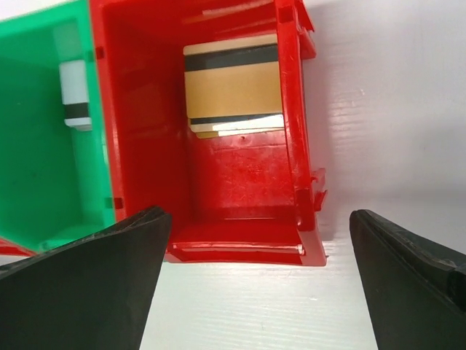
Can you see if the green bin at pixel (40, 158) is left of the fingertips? Yep.
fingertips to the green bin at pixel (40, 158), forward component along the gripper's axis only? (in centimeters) That'd be 10.1 centimeters.
